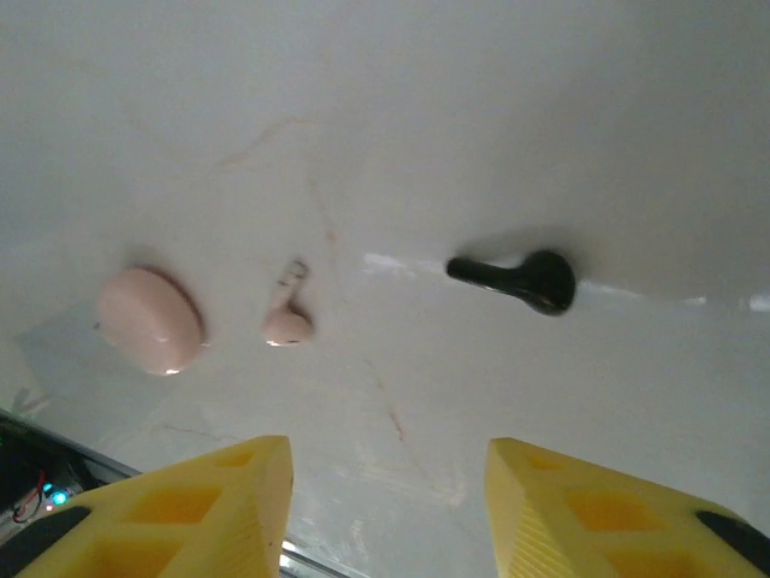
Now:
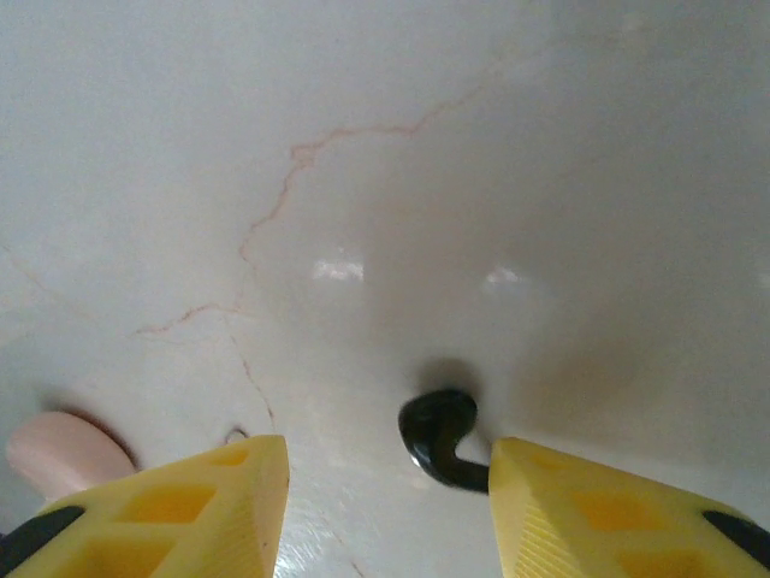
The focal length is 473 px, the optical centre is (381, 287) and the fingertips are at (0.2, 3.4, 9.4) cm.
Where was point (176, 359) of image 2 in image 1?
[251, 188]
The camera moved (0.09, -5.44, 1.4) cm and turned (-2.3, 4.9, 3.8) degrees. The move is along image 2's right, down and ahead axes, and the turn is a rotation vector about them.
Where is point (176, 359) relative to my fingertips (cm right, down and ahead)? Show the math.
Match in image 1: (251, 188)
Lens distortion: small
With the camera's turn undone = (251, 188) rotated by (2.3, -4.9, -3.8) degrees = (198, 175)
Parallax in y = 175 - 359 = -184 px
Pixels from centre = 175 - 287 = -112 px
Depth = (focal length * move down - pixels from centre * move ahead) / parallax = (473 * (-5.44) - (-112) * 1.4) / (-184) = (-2573.12 - (-156.8)) / (-184) = -2416.32 / (-184) = 13.1 cm
Right of the camera = (x - centre x) * depth / focal length = (176 - 381) * 13.1 / 473 = -5.7 cm
Down from the camera = (y - centre y) * depth / focal length = (359 - 287) * 13.1 / 473 = 2.0 cm
From the fingertips = (right, down, depth) - fingertips = (-5.7, 2.0, 13.1) - (0.2, 3.4, 9.4) = (-5.9, -1.4, 3.7) cm
Would the fingertips close on that exact spot? no
